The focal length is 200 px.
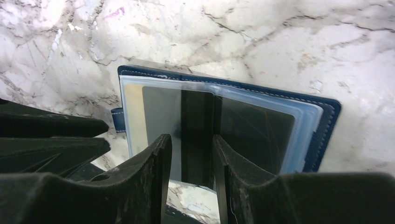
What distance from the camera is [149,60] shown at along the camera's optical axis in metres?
0.16

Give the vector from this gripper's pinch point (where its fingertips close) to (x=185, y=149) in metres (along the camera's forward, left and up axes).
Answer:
(0.012, 0.005, -0.010)

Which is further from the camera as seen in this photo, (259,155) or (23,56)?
(23,56)

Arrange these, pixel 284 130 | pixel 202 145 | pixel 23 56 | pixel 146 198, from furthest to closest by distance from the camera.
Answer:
pixel 23 56
pixel 202 145
pixel 284 130
pixel 146 198

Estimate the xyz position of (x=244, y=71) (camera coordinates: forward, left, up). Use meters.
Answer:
(0.130, -0.030, 0.027)

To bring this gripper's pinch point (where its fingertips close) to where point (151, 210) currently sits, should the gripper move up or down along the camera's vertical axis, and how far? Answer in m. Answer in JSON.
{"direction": "down", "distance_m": 0.024}

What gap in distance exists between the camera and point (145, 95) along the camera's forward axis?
153mm

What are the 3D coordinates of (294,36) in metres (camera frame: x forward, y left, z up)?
(0.110, -0.052, 0.042)

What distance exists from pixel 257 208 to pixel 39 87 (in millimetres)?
315

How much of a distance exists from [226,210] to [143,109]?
104 mm

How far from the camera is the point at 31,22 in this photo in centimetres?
21.7

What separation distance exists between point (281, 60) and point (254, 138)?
0.174 ft

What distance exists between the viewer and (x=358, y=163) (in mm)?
119

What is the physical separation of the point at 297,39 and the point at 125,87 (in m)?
0.12

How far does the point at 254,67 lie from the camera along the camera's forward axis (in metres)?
0.13

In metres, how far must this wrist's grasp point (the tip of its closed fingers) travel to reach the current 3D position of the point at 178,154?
0.02

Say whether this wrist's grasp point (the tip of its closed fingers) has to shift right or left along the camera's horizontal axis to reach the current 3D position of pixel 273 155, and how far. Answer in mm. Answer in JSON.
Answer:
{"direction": "right", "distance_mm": 56}

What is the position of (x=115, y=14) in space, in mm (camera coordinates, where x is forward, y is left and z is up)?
(160, 66, 78)

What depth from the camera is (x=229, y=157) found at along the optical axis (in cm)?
9.7

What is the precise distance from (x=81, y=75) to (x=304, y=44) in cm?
20.8

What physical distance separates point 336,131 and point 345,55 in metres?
0.04

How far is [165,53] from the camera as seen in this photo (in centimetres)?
15.2

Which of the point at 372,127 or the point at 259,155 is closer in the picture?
the point at 372,127

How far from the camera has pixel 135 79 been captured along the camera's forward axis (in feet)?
0.49

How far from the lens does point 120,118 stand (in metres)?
0.18

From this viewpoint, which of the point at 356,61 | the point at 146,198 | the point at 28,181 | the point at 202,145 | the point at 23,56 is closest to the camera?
the point at 28,181
